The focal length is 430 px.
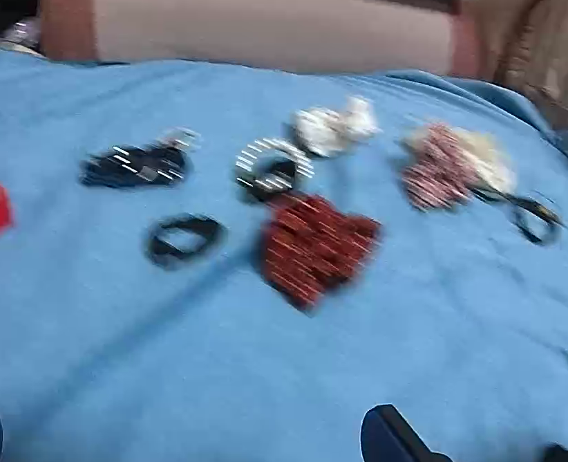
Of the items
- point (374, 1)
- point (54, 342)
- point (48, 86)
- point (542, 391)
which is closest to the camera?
point (54, 342)

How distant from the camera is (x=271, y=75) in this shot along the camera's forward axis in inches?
23.95

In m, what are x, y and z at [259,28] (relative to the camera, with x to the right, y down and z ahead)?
(-0.024, -0.327, 0.638)

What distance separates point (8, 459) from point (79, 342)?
81 mm

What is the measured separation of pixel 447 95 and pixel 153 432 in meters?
0.677

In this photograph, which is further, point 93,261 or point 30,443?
point 93,261

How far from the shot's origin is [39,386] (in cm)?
18.9

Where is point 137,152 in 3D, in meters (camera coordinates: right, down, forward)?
(-0.122, -0.069, 0.345)

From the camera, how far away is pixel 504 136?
597 millimetres

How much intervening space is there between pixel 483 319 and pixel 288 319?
158 mm

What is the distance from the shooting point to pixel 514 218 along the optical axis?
16.88 inches

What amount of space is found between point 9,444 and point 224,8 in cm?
64.7

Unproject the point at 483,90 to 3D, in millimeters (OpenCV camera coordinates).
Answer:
(383, -266, 711)

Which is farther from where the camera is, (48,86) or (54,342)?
(48,86)

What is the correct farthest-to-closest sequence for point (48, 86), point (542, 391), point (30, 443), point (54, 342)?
point (48, 86), point (542, 391), point (54, 342), point (30, 443)

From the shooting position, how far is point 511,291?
1.095 feet

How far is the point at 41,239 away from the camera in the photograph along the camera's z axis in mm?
276

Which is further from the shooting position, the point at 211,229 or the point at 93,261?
the point at 211,229

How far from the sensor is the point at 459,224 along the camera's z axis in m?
0.395

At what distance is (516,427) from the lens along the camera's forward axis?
23.2 cm

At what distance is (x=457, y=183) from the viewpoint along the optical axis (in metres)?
0.407

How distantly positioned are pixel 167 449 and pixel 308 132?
32.2cm

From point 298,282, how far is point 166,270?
8.8 centimetres
